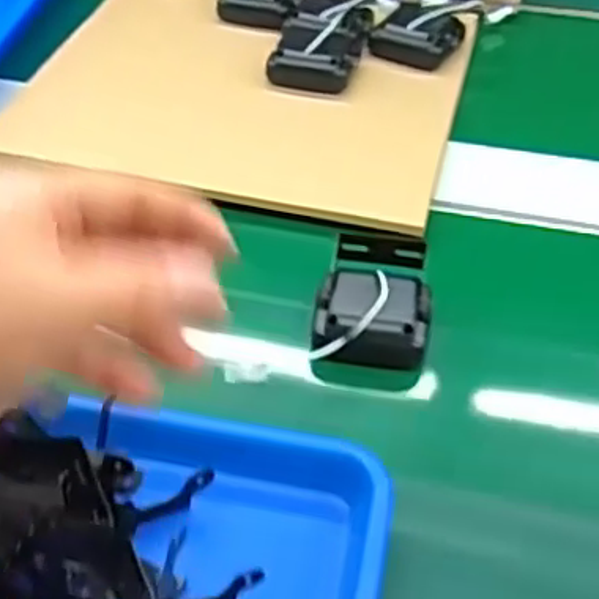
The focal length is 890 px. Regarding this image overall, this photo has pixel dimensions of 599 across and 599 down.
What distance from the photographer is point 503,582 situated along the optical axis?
1.636 feet

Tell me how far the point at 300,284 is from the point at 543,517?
20.5 centimetres

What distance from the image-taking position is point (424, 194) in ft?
2.20

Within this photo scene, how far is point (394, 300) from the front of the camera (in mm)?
558

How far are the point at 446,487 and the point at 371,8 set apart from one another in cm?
48.3

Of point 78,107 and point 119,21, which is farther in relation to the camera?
point 119,21

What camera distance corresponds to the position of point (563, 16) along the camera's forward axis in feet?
2.87

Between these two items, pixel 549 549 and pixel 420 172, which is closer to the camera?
pixel 549 549

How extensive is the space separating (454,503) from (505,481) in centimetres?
3.2

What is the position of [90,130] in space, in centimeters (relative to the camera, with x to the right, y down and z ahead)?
(-16.9, -13.7, 71.7)

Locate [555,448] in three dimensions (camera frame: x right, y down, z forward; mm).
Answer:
(146, 86, 514)

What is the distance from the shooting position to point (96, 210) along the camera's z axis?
10.05 inches

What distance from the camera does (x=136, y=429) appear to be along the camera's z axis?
0.47 meters

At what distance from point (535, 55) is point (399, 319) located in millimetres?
459

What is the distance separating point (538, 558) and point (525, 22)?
1.871 feet

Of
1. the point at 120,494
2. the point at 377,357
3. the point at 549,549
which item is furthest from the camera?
the point at 377,357

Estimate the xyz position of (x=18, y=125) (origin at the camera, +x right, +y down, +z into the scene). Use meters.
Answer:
(-0.223, -0.138, 0.702)

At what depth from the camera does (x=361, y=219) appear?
2.142 ft

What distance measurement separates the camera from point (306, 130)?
0.73 metres

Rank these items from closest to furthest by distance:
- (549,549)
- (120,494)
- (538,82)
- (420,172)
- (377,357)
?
(120,494) < (549,549) < (377,357) < (420,172) < (538,82)

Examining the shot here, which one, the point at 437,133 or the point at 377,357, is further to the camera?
the point at 437,133

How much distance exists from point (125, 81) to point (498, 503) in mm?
476

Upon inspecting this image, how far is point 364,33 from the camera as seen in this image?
0.81 m
